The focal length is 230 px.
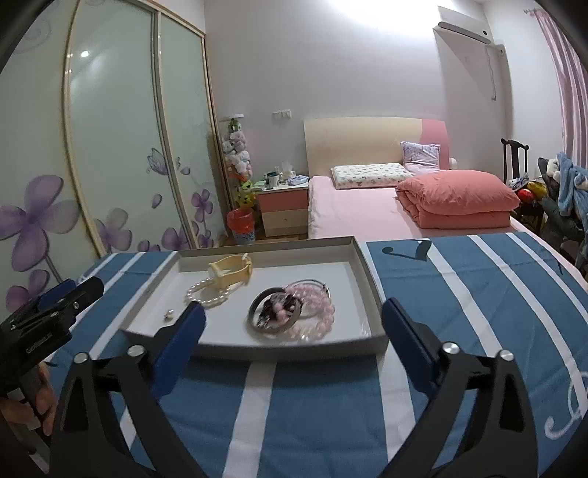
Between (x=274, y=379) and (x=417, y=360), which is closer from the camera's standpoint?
(x=417, y=360)

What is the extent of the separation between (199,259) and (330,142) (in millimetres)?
1897

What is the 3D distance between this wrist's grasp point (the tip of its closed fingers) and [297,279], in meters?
0.206

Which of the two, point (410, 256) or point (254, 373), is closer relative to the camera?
point (254, 373)

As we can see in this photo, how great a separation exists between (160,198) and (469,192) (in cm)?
182.1

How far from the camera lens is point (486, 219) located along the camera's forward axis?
89.9cm

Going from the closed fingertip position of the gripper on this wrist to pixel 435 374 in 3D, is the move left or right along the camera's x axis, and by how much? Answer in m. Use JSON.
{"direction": "right", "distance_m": 0.049}

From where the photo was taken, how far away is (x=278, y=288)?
0.934 ft

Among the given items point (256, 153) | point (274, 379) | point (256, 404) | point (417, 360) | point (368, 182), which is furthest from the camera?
point (256, 153)

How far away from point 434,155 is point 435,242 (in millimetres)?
1930

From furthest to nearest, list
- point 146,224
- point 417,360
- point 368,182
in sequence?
point 368,182 > point 146,224 > point 417,360

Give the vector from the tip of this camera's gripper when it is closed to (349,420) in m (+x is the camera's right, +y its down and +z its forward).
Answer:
(0.046, 0.117, 0.014)

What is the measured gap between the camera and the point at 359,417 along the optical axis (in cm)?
14.3

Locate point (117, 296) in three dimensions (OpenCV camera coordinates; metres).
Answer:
(-0.342, 0.112, 0.331)

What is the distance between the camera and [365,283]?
11.27 inches

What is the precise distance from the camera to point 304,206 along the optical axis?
1965 millimetres

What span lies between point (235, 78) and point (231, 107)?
31.6cm

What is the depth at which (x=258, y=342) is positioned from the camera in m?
0.236

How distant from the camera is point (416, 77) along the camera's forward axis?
159.0 cm

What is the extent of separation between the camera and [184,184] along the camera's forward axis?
5.040 ft

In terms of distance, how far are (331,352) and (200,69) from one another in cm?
244.9

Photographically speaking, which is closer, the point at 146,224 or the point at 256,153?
the point at 146,224

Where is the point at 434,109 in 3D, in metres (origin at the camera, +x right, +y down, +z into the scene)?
(1.449, -1.322, 1.711)

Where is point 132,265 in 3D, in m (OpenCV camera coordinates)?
(-0.383, 0.063, 0.438)

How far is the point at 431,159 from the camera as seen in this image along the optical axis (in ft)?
5.777

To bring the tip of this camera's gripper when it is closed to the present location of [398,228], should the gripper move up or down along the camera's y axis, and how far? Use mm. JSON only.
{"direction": "up", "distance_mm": 91}

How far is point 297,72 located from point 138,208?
180.8cm
